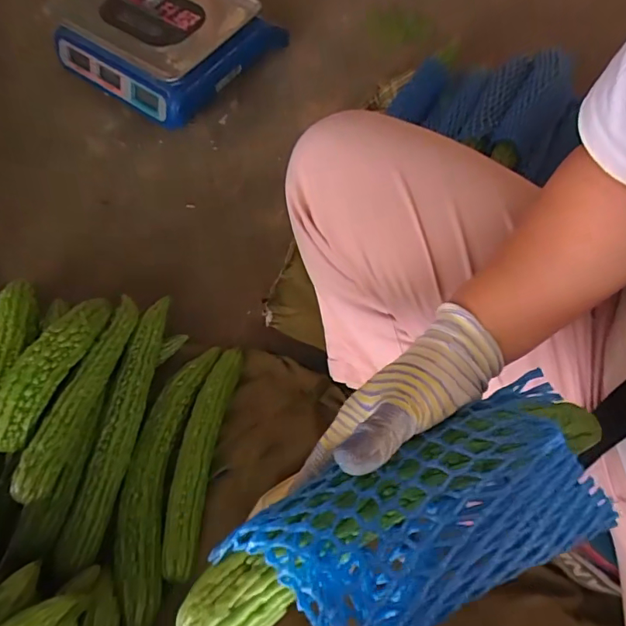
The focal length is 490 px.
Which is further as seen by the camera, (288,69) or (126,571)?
(288,69)

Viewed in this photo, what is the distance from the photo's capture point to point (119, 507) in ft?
1.958

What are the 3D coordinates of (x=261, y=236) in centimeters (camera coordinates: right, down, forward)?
(-8.1, -12.2, 79.0)

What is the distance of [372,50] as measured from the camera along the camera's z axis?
926 millimetres

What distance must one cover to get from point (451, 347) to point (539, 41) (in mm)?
1403

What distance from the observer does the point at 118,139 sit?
876mm

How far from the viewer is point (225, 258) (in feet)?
2.561

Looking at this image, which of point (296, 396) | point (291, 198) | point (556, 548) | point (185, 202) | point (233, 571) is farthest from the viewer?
point (185, 202)

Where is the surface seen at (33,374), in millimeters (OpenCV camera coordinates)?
(-299, 67, 549)

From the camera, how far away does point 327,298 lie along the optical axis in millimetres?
466

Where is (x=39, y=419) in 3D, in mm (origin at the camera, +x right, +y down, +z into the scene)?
(-299, 117, 557)

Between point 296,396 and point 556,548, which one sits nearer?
point 556,548

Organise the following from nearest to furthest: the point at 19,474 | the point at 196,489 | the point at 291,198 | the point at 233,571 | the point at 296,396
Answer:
the point at 233,571, the point at 291,198, the point at 19,474, the point at 196,489, the point at 296,396

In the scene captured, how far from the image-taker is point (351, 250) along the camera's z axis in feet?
1.381

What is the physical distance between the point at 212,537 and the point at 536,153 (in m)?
0.663

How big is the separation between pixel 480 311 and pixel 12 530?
562 mm

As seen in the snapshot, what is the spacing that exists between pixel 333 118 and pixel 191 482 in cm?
43.8

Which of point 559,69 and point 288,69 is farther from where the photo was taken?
point 288,69

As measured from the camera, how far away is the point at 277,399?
0.668 meters

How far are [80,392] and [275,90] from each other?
2.062 ft

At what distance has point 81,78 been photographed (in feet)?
2.909

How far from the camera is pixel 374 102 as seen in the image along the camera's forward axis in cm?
87.8

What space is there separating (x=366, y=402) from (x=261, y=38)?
0.775 metres
